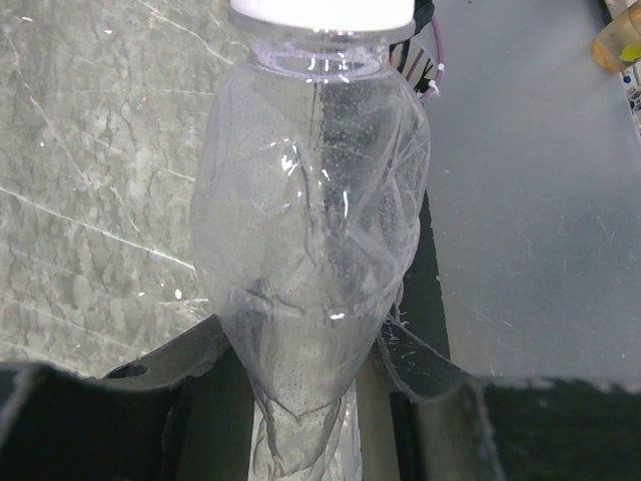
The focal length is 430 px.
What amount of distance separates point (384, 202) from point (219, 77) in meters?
0.416

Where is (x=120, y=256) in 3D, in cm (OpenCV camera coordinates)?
(-16.5, 1.3, 36.0)

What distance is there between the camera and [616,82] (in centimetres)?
66.2

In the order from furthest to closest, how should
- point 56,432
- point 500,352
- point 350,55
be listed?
point 500,352
point 350,55
point 56,432

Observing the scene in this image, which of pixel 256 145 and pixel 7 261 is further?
pixel 7 261

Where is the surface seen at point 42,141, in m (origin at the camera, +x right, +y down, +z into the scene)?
(-0.236, -0.084, 0.370)

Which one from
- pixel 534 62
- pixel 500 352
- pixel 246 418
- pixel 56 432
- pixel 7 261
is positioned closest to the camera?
pixel 56 432

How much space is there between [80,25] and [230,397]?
0.451 meters

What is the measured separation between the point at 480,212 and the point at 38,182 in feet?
1.430

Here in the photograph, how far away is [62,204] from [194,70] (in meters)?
0.183

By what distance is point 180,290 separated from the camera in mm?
367

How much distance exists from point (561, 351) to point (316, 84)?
502 mm

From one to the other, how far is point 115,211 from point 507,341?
401 mm

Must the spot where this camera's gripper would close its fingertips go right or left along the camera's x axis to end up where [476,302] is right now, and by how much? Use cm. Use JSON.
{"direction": "right", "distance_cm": 16.7}

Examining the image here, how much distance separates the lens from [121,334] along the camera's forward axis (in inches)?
13.49

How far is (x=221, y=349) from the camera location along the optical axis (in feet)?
0.298

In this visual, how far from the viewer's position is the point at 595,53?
26.22 inches

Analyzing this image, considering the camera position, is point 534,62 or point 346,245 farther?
point 534,62

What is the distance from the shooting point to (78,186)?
0.367 metres

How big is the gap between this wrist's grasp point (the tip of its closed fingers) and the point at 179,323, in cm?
24.3

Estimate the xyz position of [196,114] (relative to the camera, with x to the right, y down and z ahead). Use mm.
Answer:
(-119, -122, 422)

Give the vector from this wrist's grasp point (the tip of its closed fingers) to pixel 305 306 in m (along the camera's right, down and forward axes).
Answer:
(0.000, -0.007, -0.076)

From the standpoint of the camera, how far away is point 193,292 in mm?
369

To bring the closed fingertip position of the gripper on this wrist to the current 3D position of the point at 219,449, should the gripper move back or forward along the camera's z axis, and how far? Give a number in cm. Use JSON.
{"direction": "back", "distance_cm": 6.4}

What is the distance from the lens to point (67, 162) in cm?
37.1

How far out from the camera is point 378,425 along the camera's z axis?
84 millimetres

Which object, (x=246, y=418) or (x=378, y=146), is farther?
(x=246, y=418)
